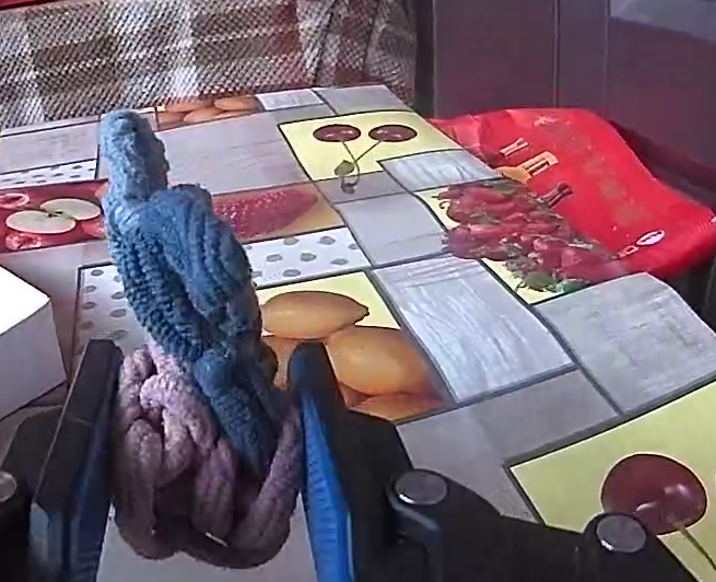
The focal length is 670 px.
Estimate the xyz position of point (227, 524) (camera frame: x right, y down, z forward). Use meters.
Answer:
(-0.019, 0.037, 0.101)

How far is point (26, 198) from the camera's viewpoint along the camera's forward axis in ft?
1.523

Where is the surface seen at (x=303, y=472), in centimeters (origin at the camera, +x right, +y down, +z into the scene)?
(-0.8, 2.9, 10.4)

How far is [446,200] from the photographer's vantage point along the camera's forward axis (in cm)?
43.1

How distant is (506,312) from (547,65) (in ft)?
1.985

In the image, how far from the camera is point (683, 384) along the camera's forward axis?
262 mm

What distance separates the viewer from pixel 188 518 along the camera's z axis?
0.331ft

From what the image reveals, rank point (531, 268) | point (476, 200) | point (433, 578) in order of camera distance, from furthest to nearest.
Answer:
point (476, 200)
point (531, 268)
point (433, 578)

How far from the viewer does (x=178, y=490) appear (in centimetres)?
10.0

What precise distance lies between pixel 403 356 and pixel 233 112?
38.9 cm

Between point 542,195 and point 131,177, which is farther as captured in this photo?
point 542,195

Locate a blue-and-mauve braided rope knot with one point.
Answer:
(199,364)

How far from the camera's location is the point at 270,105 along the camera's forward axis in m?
0.612

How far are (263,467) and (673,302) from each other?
0.266 metres

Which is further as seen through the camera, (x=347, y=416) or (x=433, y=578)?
(x=347, y=416)

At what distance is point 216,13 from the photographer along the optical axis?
0.689 m

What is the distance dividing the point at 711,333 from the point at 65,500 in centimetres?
29.3

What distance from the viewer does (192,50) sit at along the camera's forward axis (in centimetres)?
70.7
